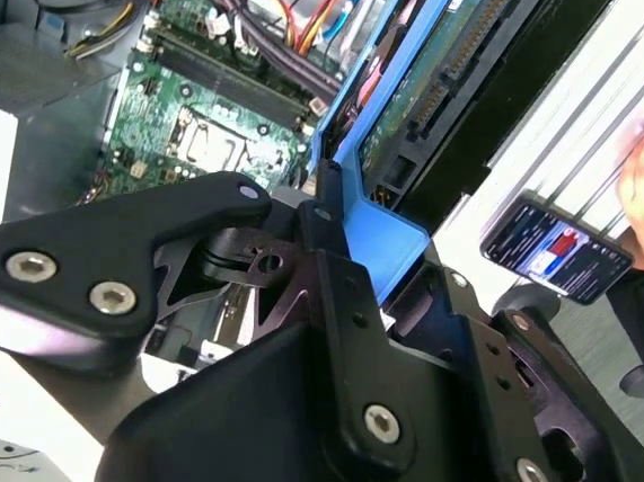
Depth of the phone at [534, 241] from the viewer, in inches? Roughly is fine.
approximately 19 inches

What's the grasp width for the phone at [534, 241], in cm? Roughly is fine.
approximately 8 centimeters

